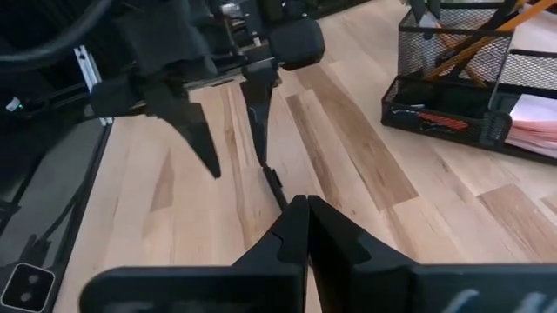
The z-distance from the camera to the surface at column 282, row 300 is 0.04 m.
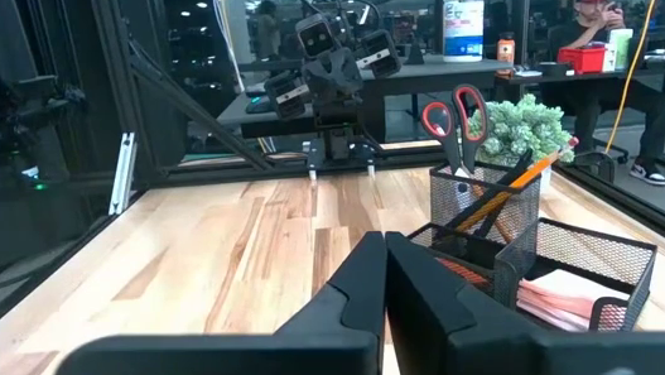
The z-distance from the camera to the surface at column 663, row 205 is 2.33 m.
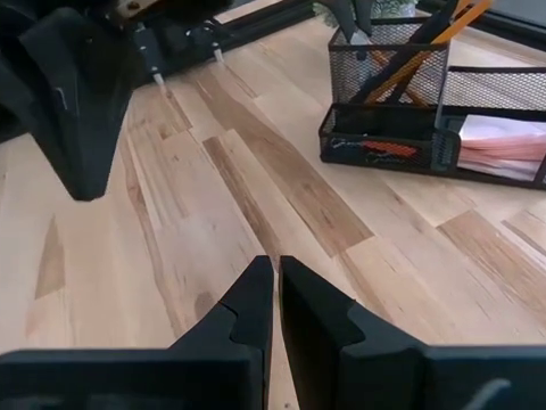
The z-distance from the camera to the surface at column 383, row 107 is 0.37 m.
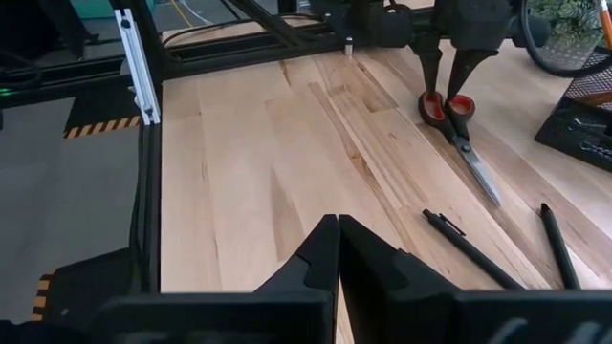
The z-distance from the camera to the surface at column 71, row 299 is 1.09 m.
